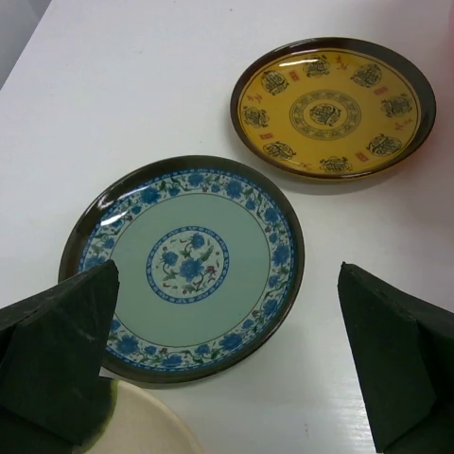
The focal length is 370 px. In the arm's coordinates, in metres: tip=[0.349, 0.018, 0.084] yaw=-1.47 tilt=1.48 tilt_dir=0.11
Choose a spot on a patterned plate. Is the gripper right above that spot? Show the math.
Patterned plate: pixel (200, 235)
Spot straight below the gripper: (246, 333)
Gap right in the image ≈ -0.029 m
Gap up in the image ≈ 0.067 m
Image right, in the arm's axes = (cos(yaw), sin(yaw)) = (cos(-1.47), sin(-1.47)) = (0.101, -0.995)
Image up, in the arm's axes = (-sin(yaw), cos(yaw)) = (0.995, 0.101)
Move = gap right * image right + gap up * image up = -0.029 * (0.101, -0.995) + 0.067 * (0.995, 0.101) = (0.064, 0.036) m
Goal = tip + move = (0.349, 0.018) + (0.064, 0.036) = (0.413, 0.054) m
Distance to move = sqrt(0.064^2 + 0.036^2) = 0.073 m
Lined up (within 0.02 m)? 0.073 >= 0.02, so no
